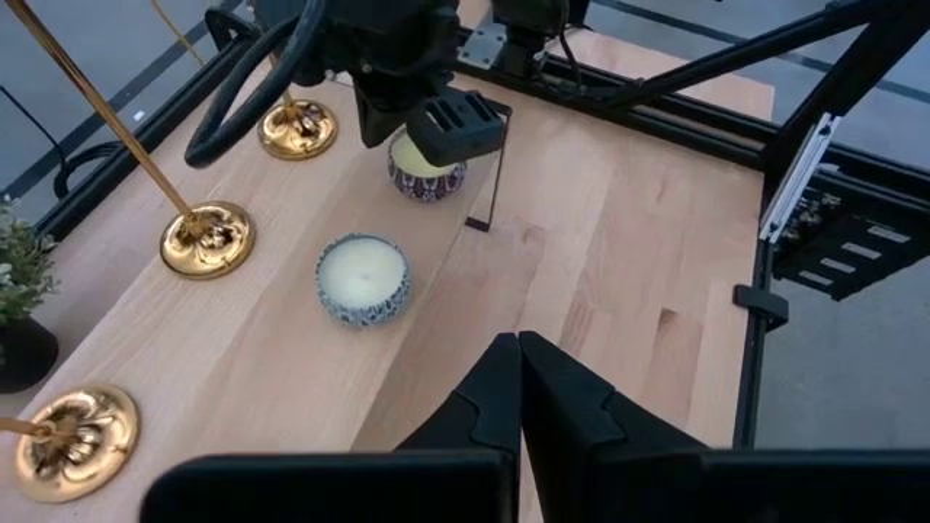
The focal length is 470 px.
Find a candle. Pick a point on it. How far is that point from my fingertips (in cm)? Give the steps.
Where the fingertips would meet: at (512, 348), depth: about 11.0 cm
Candle: at (364, 269), depth: about 31.3 cm
Forward = object depth - fingertip depth = 31.3 - 11.0 = 20.3 cm
Right of the fingertips: about -8.0 cm
Down from the fingertips: about -1.7 cm
Total distance = sqrt(forward^2 + right^2 + down^2) = sqrt(20.3^2 + (-8.0)^2 + (-1.7)^2) = 21.9 cm
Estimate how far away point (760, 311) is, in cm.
52.0
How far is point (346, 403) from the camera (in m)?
0.299
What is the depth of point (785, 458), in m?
0.035
